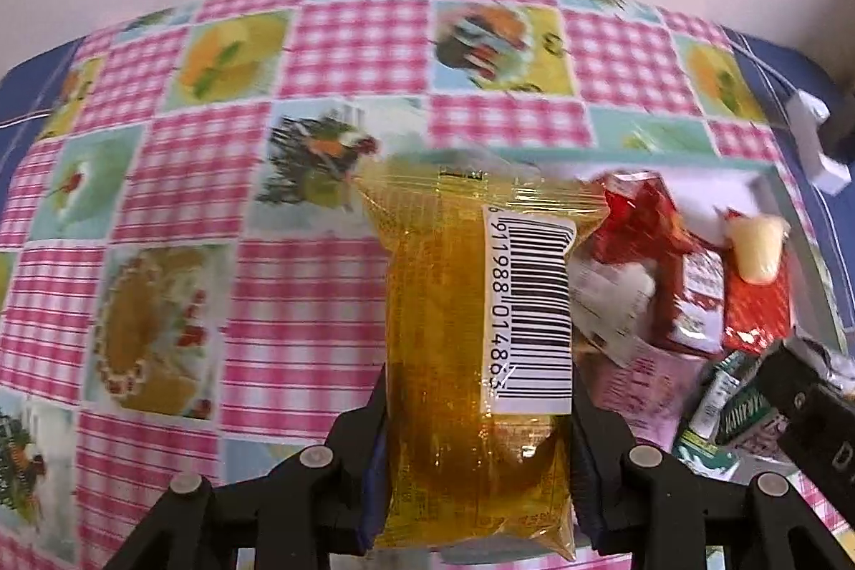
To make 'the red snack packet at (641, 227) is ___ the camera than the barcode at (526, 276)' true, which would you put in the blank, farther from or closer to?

Farther from.

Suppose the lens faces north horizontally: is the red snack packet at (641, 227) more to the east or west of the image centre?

East.

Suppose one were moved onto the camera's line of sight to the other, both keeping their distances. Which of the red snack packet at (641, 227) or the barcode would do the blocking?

The barcode.

